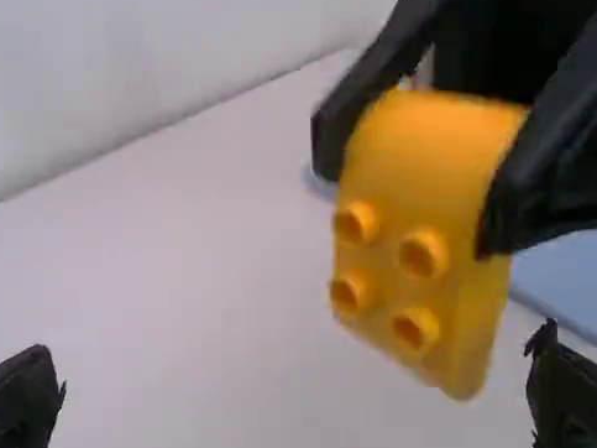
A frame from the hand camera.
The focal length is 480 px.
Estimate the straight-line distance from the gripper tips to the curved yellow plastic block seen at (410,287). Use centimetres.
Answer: Around 2.8cm, I'd say.
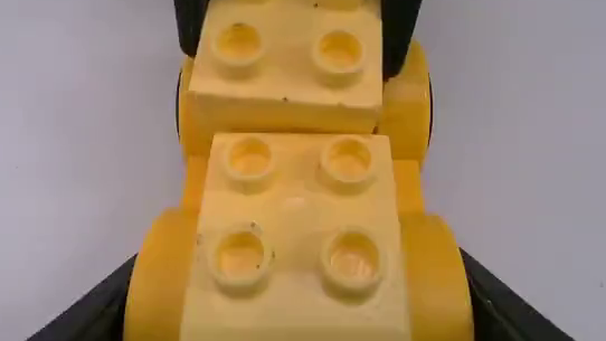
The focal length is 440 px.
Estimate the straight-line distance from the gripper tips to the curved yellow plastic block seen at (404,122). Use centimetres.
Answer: Around 4.0cm, I'd say.
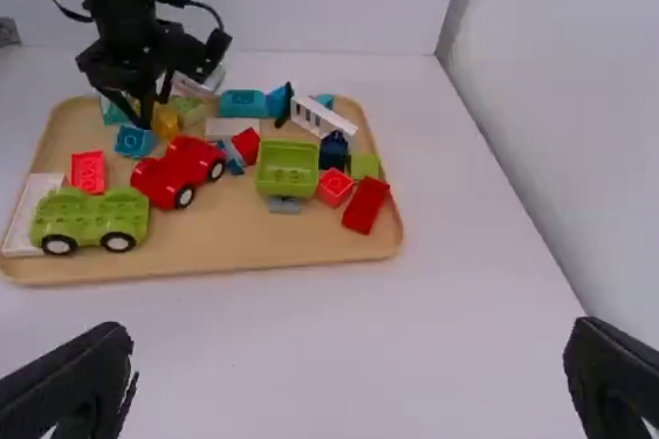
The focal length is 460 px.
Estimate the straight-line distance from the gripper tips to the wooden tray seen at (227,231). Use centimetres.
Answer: Around 39.0cm, I'd say.
